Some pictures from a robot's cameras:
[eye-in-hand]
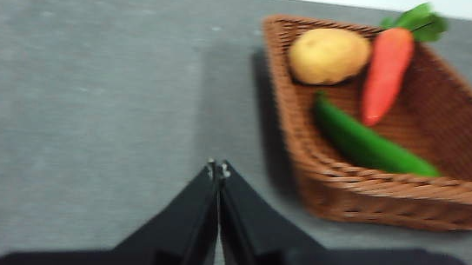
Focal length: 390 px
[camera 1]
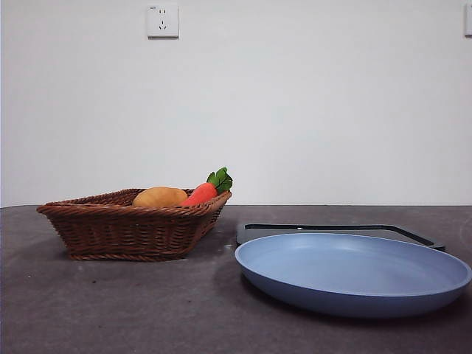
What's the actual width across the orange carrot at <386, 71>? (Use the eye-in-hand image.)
1.5 inches
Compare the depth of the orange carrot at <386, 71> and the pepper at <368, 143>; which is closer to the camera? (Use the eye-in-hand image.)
the pepper
